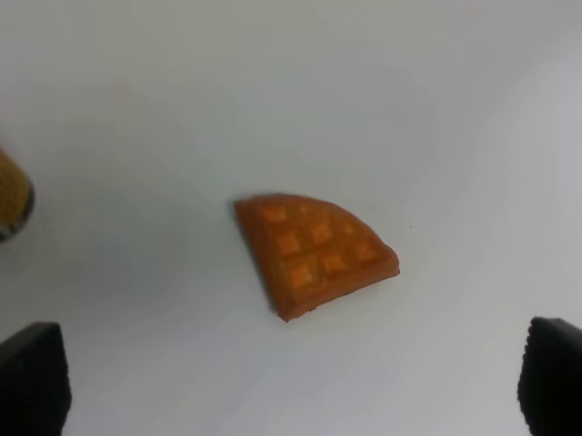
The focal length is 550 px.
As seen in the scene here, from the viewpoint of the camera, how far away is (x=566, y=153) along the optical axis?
0.442 metres

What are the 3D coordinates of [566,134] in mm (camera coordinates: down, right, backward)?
(-68, 219, -450)

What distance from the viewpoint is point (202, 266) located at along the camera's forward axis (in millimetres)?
364

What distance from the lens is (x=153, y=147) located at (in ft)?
1.289

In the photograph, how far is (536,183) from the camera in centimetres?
42.7

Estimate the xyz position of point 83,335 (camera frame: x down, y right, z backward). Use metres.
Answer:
(0.071, -0.128, -0.340)

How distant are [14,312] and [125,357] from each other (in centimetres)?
7.3

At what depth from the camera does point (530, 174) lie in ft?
1.411

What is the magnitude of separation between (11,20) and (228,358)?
11.82 inches

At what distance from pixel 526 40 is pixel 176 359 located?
0.392 meters

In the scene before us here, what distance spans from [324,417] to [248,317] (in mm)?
77

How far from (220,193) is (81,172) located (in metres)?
0.094

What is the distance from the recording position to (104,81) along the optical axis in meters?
0.409

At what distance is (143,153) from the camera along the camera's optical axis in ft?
1.281

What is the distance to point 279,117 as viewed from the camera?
0.418m

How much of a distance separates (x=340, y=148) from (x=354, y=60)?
3.29 inches

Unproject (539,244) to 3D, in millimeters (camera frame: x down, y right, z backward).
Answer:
(19, 180, -408)

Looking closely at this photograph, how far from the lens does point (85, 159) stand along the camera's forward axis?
15.06 inches
